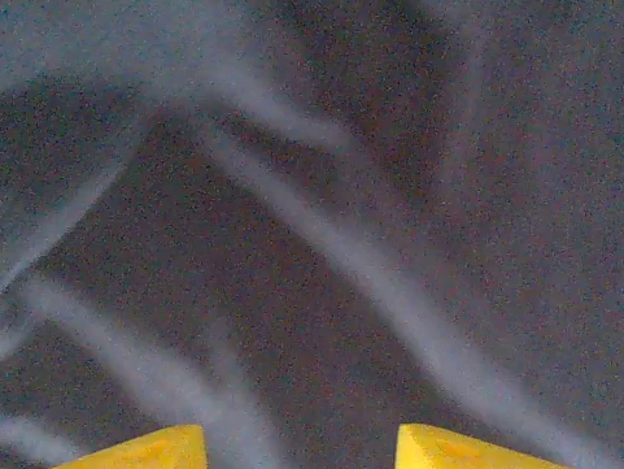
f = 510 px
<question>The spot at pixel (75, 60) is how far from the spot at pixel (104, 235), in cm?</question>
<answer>roughly 4.3 centimetres</answer>
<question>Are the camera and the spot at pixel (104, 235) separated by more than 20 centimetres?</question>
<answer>No.</answer>
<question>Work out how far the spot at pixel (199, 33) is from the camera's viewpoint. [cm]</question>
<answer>The camera is 12.2 centimetres from the spot at pixel (199, 33).</answer>
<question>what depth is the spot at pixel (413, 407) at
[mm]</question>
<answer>163 millimetres from the camera.</answer>
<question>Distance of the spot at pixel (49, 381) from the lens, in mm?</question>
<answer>It's about 138 millimetres away.</answer>
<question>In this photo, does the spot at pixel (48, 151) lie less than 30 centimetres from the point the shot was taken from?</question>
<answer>Yes.</answer>
